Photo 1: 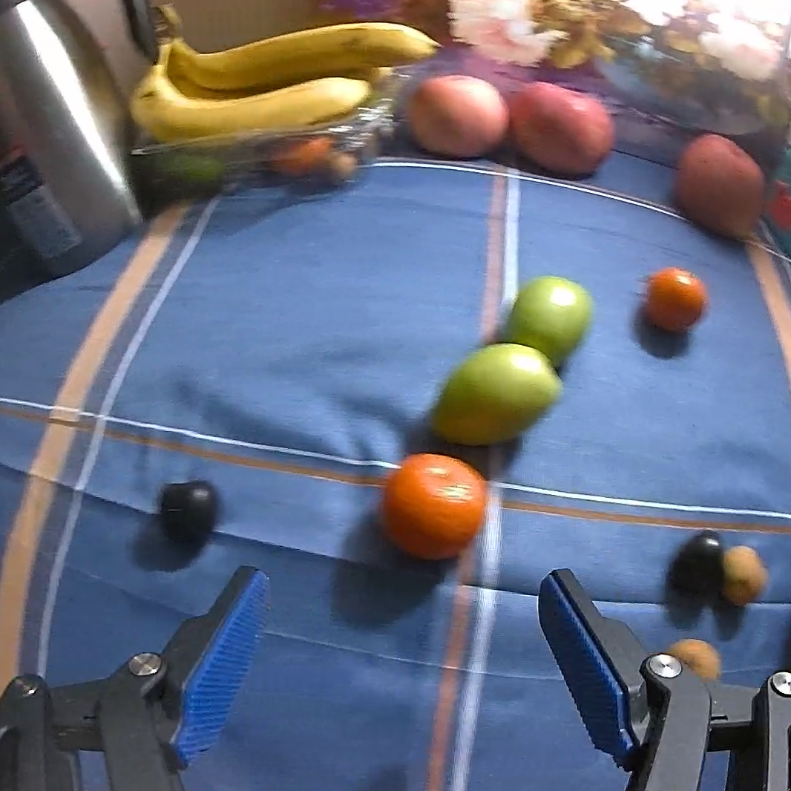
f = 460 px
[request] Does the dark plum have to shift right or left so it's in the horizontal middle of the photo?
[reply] right
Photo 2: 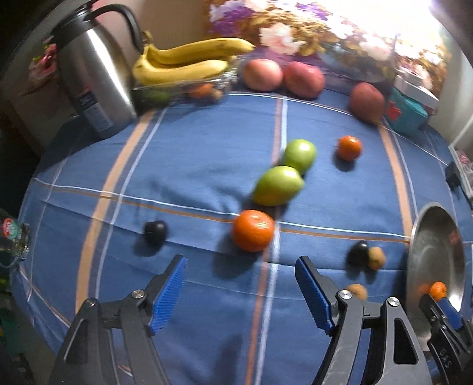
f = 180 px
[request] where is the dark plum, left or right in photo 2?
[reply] left
